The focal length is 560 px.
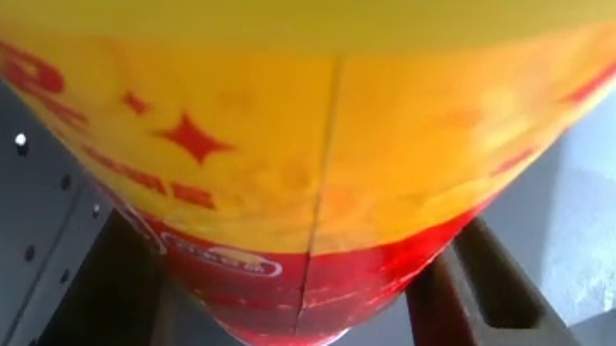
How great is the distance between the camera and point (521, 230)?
23.8 cm

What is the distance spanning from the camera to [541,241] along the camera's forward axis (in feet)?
0.778

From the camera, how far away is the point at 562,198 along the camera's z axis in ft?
0.810

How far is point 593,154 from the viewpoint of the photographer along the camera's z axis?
0.257m

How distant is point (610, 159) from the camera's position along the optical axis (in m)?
0.256

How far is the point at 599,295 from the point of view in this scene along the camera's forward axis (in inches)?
8.99

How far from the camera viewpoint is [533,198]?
0.246m

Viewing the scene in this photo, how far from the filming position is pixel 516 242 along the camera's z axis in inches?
9.27

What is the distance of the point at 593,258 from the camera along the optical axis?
23.6 centimetres
